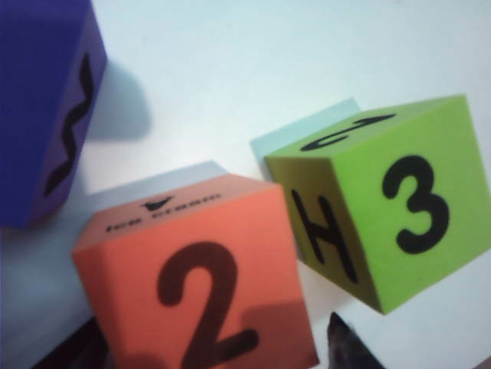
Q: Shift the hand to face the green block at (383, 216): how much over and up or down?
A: Slide 46 millimeters right and 25 millimeters up.
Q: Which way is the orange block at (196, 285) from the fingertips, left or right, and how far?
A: Something like 4 millimeters left.
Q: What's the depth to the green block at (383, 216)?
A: The camera is 97 millimeters from the green block at (383, 216).
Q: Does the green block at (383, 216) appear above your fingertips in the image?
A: Yes.
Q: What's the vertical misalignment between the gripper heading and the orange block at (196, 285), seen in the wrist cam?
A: Should be 20 millimeters up.
